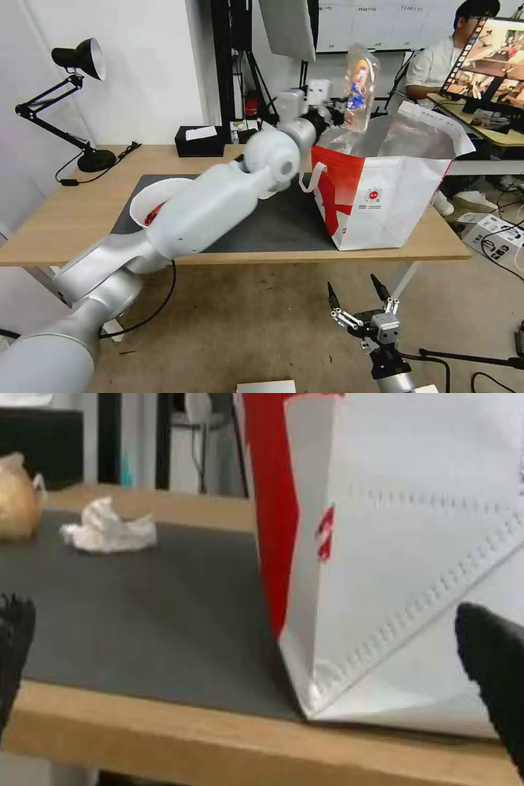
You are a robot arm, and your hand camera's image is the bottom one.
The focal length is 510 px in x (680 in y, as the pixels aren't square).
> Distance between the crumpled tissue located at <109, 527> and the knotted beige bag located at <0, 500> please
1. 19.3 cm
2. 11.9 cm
2
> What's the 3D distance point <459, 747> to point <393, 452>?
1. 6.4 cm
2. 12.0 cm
2
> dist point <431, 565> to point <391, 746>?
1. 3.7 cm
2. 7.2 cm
2
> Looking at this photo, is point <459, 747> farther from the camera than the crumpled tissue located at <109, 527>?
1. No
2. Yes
1
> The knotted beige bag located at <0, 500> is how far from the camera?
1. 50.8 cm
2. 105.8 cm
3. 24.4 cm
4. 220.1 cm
1
